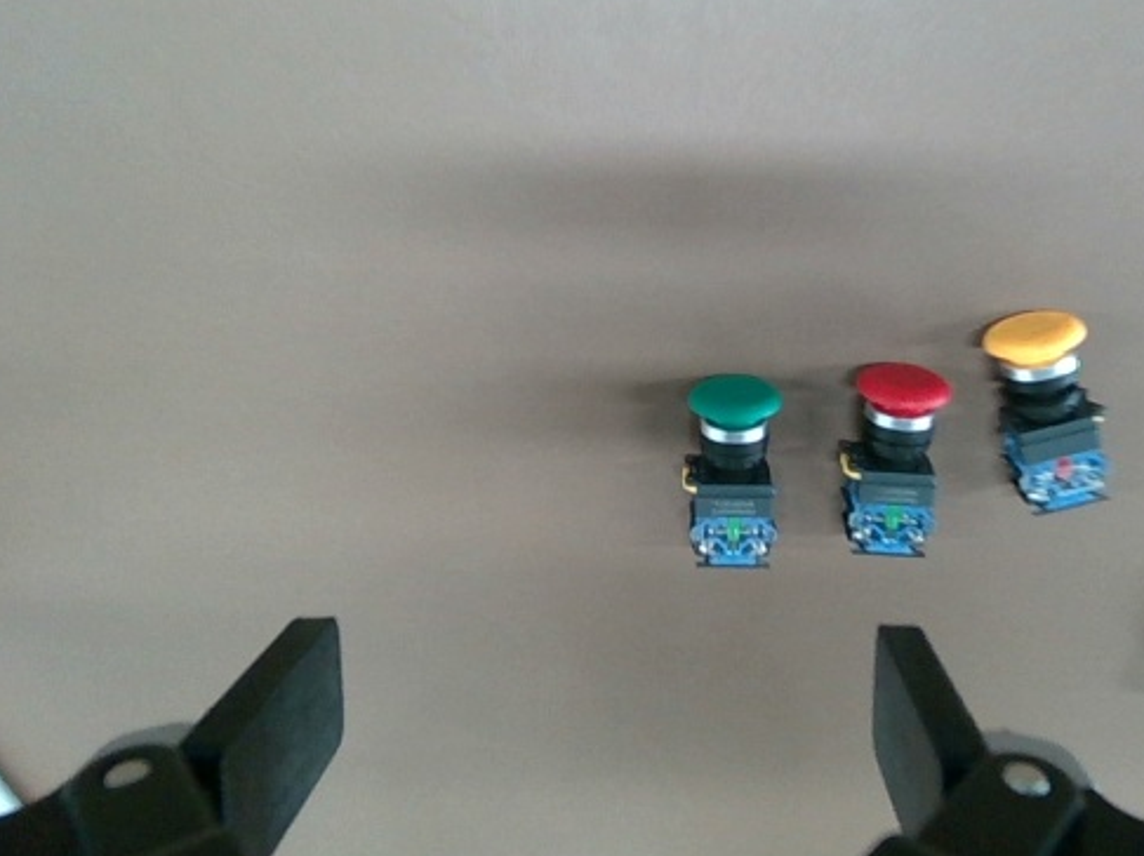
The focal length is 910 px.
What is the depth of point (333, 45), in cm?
36.7
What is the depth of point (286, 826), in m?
0.13
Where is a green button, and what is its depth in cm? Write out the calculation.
Pixel: (730, 400)
Edges: (688, 402), (780, 402)
Size in pixels = 780 - 688 = 92 px
Real size ≈ 3.8 cm
Depth = focal length × real size / size in pixels = 910 × 3.8 / 92 = 37.6 cm
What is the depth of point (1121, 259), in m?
0.38
